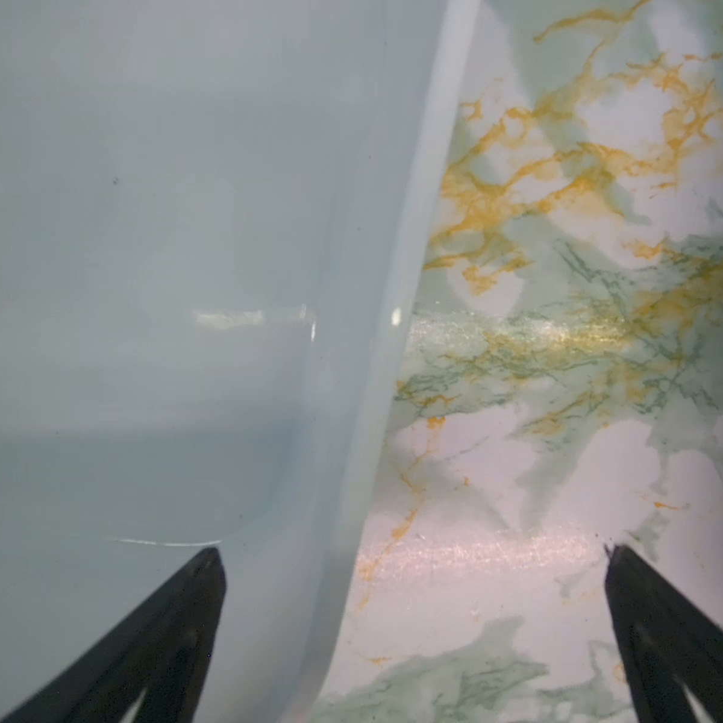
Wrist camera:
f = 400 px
To center on the white container at pixel (129, 194), the arm must translate left.
For the arm to point straight at the white container at pixel (129, 194), its up/down shift in the gripper's own frame is 0.070 m up.
The remaining forward travel before the fingers are even with the white container at pixel (129, 194) is 0.058 m.
